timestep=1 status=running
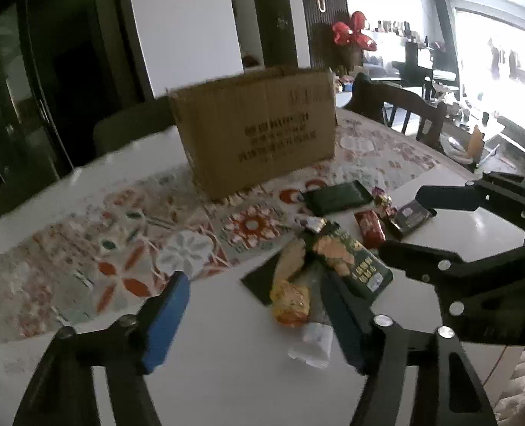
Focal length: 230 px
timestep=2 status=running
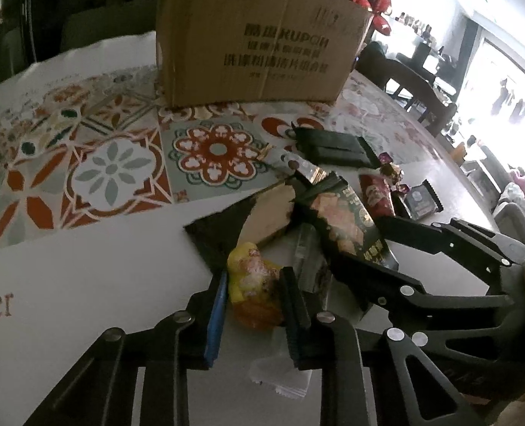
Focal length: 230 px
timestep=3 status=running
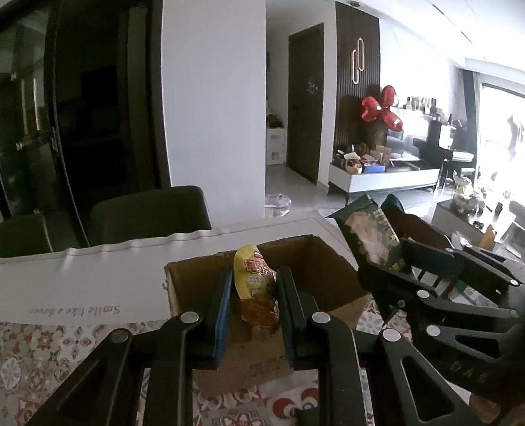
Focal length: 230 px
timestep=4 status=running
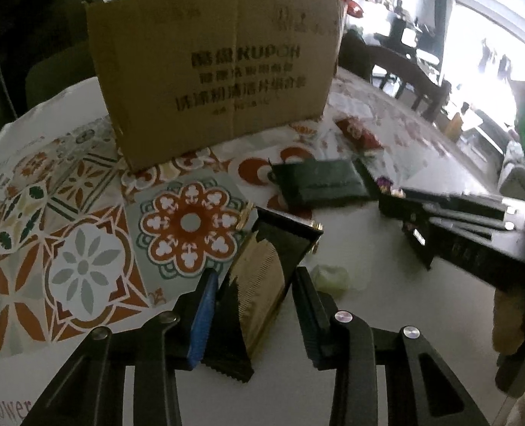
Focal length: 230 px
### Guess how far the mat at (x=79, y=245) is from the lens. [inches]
5.5 inches

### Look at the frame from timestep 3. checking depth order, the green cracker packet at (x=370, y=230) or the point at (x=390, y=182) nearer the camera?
the green cracker packet at (x=370, y=230)

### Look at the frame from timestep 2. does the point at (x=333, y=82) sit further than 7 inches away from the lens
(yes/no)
yes

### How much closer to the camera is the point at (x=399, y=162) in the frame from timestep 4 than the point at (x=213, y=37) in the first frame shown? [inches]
35.0 inches

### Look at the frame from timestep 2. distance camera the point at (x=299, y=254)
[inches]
5.5 inches

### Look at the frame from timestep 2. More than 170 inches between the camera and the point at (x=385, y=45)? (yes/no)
no

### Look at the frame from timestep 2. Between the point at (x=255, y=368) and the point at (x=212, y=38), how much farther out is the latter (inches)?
2.7 inches

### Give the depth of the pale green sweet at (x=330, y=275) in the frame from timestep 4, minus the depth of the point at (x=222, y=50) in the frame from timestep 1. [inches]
-41.7 inches

